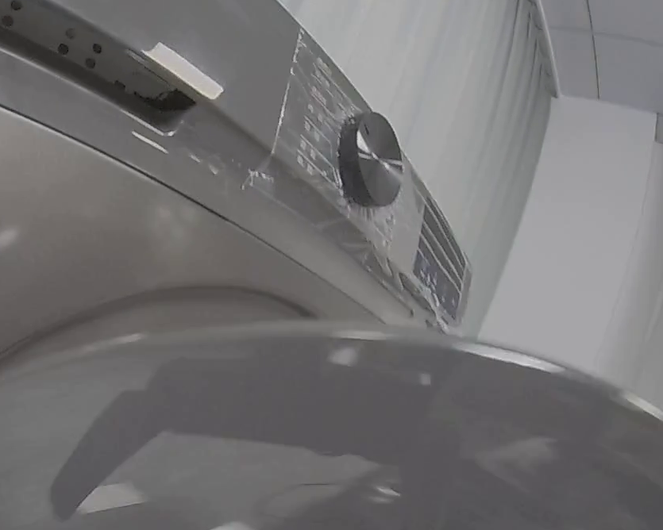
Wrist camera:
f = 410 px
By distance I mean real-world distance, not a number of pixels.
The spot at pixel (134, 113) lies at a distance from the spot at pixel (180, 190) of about 39 mm.
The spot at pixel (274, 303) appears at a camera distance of 248 mm.
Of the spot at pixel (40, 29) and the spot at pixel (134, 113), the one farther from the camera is the spot at pixel (134, 113).
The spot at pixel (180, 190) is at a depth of 176 mm.
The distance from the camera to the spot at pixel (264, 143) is 200 mm.
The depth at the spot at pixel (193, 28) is 164 mm.
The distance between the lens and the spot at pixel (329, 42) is 1004 mm.
